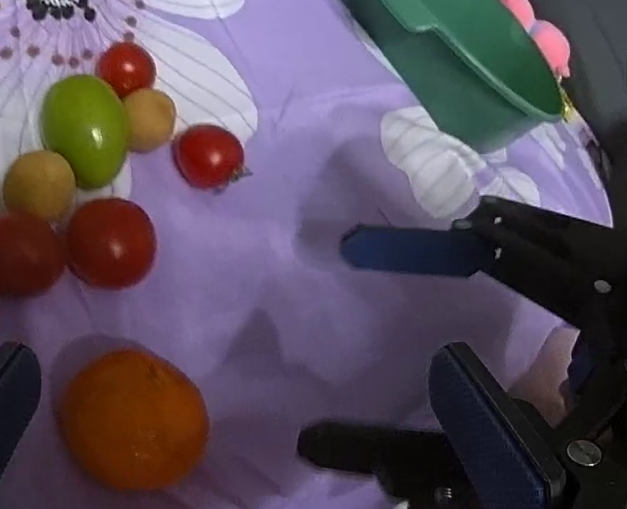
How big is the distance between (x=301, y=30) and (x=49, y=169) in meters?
0.19

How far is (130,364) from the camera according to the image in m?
0.13

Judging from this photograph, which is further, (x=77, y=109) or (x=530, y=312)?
(x=530, y=312)

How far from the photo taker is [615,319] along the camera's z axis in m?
0.15

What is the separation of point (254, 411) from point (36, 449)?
0.07 metres

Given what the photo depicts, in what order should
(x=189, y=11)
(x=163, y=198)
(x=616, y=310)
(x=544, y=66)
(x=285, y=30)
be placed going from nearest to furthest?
(x=616, y=310), (x=163, y=198), (x=189, y=11), (x=285, y=30), (x=544, y=66)

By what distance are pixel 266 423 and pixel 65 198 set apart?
10.2 cm

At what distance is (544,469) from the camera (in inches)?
2.85

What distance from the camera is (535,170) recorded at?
18.57 inches

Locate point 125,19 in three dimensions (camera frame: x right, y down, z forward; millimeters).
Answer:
(-91, -116, 218)

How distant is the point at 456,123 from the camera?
0.32m

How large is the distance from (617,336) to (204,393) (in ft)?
0.45

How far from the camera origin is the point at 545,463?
74mm

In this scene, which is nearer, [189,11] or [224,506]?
[224,506]

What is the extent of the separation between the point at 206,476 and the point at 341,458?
4.3cm

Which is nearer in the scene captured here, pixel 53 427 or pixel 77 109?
pixel 53 427

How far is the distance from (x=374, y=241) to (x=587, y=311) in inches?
3.31

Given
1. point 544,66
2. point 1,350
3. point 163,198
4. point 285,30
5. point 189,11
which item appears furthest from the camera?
point 544,66

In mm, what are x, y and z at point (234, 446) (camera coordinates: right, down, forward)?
(-23, 61, 152)

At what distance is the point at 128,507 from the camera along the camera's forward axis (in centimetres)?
12.2

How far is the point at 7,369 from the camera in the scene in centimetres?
8.9

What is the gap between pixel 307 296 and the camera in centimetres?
21.3

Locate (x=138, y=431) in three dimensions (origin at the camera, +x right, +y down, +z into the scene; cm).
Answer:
(-4.3, 4.6, 11.7)
